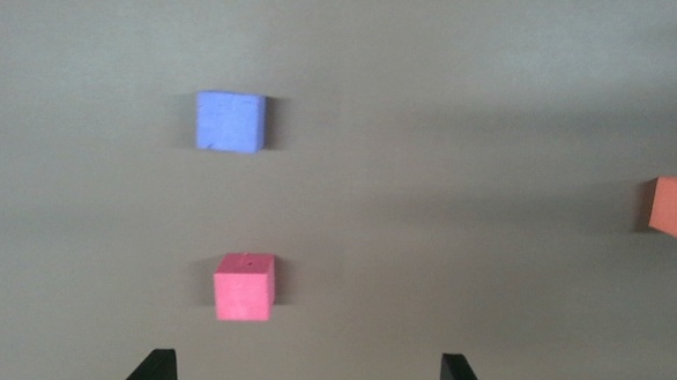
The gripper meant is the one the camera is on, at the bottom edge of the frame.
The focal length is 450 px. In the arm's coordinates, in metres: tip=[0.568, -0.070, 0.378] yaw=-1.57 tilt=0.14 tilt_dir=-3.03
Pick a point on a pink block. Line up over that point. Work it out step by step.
Pink block: at (245, 274)
Spot straight below the gripper: (323, 188)
Gap right in the picture ~ -0.089 m
Gap up in the picture ~ -0.087 m
Picture right, in the arm's axes = (cos(yaw), sin(yaw)) = (cos(-1.57), sin(-1.57)) = (0.001, -1.000)
Picture up, in the arm's axes = (-sin(yaw), cos(yaw)) = (1.000, 0.001)
Move = gap right * picture right + gap up * picture up = -0.089 * (0.001, -1.000) + (-0.087) * (1.000, 0.001) = (-0.087, 0.089) m
Target = tip + move = (0.568, -0.070) + (-0.087, 0.089) = (0.481, 0.019) m
Length of the move = sqrt((-0.087)**2 + 0.089**2) = 0.124 m
Lined up before moving (within 0.02 m)? 0.124 >= 0.02, so no
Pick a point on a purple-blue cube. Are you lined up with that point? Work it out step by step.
Purple-blue cube: at (230, 117)
Spot straight below the gripper: (323, 188)
Gap right in the picture ~ -0.092 m
Gap up in the picture ~ 0.087 m
Picture right, in the arm's axes = (cos(yaw), sin(yaw)) = (cos(-1.57), sin(-1.57)) = (0.001, -1.000)
Picture up, in the arm's axes = (-sin(yaw), cos(yaw)) = (1.000, 0.001)
Move = gap right * picture right + gap up * picture up = -0.092 * (0.001, -1.000) + 0.087 * (1.000, 0.001) = (0.087, 0.092) m
Target = tip + move = (0.568, -0.070) + (0.087, 0.092) = (0.655, 0.022) m
Length of the move = sqrt(0.087**2 + 0.092**2) = 0.127 m
Lined up (within 0.02 m)? 0.127 >= 0.02, so no
